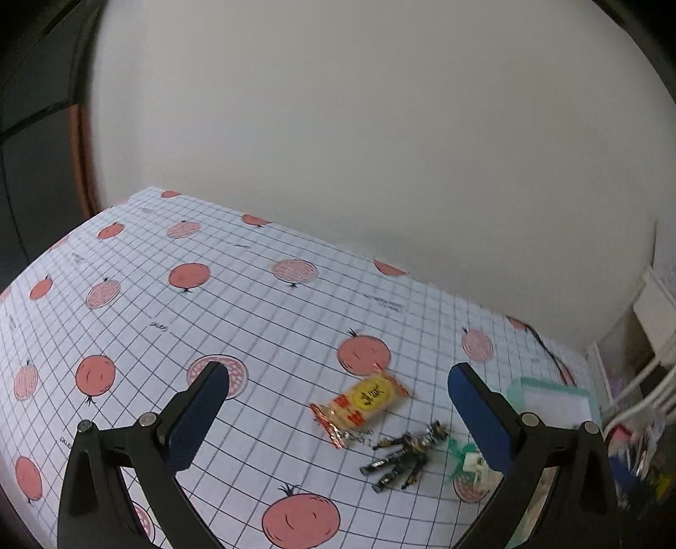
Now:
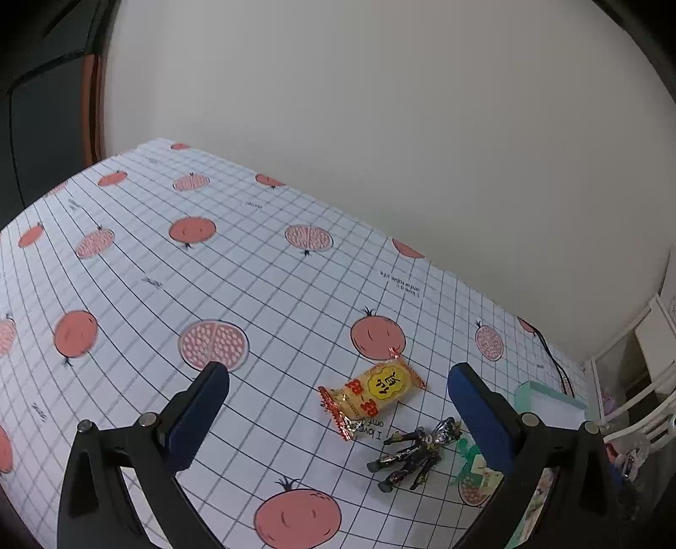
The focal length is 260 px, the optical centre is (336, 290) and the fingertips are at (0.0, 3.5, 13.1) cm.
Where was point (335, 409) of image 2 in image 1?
[326, 422]
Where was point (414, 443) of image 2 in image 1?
[402, 446]
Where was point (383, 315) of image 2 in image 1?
[368, 334]
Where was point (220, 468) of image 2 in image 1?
[230, 479]
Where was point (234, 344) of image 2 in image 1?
[234, 374]
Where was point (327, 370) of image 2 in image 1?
[317, 389]
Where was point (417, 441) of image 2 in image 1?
[404, 445]
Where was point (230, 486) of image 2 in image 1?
[239, 494]
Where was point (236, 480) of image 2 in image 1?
[244, 489]
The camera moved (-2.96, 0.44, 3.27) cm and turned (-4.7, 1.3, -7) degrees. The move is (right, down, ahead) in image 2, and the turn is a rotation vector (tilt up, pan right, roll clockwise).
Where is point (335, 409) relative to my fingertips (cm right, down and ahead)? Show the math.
Same point in image 1: (326, 422)
Lens distortion: too large to triangulate
Depth by eye ≈ 21.2 cm
Right of the camera ≈ -0.1 cm
Down from the camera ≈ 10.5 cm
Offset = (right, down, depth) - fingertips = (-0.1, 10.5, 21.2) - (0.0, 3.5, 13.1) = (-0.1, 7.0, 8.1) cm
Between the fingers? no
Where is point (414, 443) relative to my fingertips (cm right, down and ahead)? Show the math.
Same point in image 1: (402, 446)
Lens distortion: too large to triangulate
Depth by eye ≈ 21.9 cm
Right of the camera ≈ 7.8 cm
Down from the camera ≈ 15.3 cm
Offset = (right, down, depth) - fingertips = (7.8, 15.3, 21.9) - (0.0, 3.5, 13.1) = (7.8, 11.8, 8.8) cm
Between the fingers? no
